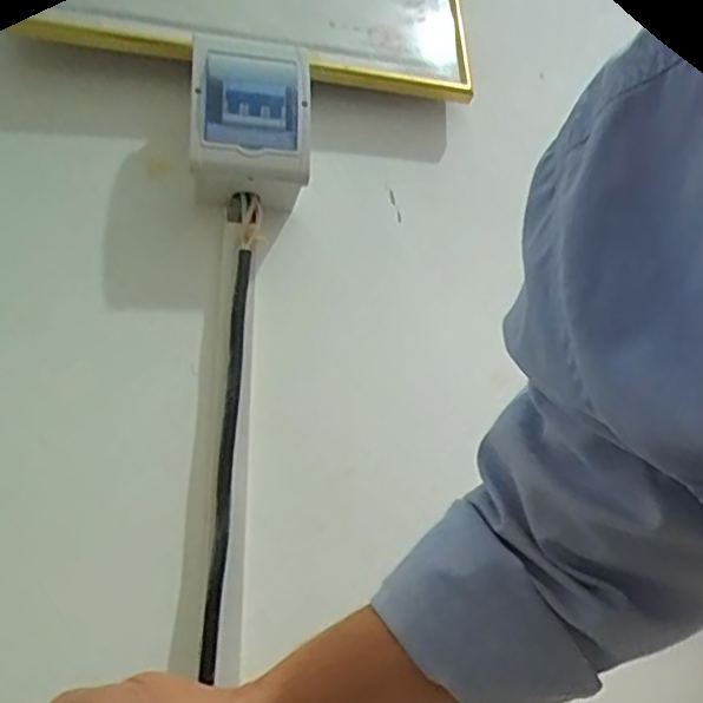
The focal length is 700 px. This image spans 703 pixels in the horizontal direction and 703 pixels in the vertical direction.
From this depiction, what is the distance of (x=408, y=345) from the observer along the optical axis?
0.67 metres

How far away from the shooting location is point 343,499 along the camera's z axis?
618 mm

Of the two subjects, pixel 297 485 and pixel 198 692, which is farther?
pixel 297 485

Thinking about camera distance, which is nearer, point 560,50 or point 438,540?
point 438,540

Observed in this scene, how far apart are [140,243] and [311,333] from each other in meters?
0.17

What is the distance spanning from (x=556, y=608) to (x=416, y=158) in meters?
0.51

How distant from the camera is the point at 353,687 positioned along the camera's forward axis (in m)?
0.32

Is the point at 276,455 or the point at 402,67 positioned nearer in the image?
the point at 276,455

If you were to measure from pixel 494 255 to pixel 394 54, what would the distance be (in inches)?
8.82

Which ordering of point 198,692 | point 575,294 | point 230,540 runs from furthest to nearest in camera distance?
point 230,540 → point 198,692 → point 575,294

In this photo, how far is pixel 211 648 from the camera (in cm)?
50.8

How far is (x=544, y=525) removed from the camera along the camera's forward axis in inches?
13.18

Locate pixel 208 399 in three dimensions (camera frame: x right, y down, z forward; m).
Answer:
(-0.121, 0.040, 0.589)

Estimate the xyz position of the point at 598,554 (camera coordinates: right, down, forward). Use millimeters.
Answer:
(112, 93, 317)

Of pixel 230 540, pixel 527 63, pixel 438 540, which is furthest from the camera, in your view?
pixel 527 63

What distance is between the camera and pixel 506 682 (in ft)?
1.09

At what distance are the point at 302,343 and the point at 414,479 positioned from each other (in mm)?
166

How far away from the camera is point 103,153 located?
572 mm

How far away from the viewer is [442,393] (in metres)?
0.68

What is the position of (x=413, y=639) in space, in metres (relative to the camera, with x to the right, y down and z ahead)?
(0.029, 0.136, 0.327)

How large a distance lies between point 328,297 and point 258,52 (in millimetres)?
224

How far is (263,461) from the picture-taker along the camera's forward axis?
58.0 cm

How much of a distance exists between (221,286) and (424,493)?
0.27m
